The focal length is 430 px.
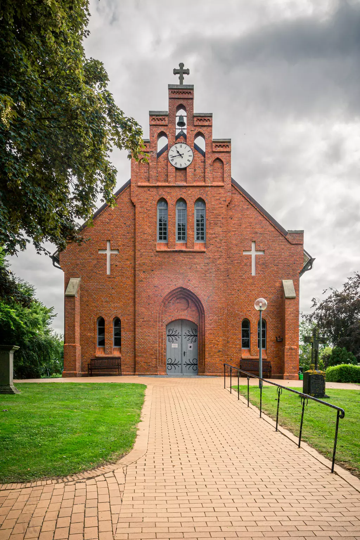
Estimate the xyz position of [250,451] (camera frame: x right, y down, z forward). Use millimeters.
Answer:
(1168, 3025, 7211)

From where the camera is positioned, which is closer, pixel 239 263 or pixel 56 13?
pixel 56 13

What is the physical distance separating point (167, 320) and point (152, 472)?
14.8m

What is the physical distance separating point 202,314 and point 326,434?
41.0 ft

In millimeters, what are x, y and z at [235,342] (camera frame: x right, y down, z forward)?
(2640, 3483, 20766)

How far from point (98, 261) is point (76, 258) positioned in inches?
44.3

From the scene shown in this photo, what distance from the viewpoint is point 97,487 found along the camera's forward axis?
532cm

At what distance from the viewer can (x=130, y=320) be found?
20656 millimetres

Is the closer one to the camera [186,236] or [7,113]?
[7,113]

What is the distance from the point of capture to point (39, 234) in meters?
9.60

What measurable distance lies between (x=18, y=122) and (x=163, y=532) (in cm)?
725

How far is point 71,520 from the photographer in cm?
451

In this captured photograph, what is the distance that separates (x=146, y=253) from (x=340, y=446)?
1454cm

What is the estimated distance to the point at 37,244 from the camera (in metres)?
12.3

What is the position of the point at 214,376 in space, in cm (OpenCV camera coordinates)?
(160, 493, 1998)

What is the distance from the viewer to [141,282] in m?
20.7

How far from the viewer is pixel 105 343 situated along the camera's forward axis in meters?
20.6

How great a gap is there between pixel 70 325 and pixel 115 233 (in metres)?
4.88

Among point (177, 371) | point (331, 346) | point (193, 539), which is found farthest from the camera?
point (331, 346)

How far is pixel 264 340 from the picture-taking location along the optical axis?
20922 millimetres

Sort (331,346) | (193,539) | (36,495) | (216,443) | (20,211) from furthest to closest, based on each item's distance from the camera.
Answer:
(331,346), (20,211), (216,443), (36,495), (193,539)

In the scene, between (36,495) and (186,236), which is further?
(186,236)

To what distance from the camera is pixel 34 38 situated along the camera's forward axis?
28.7 feet
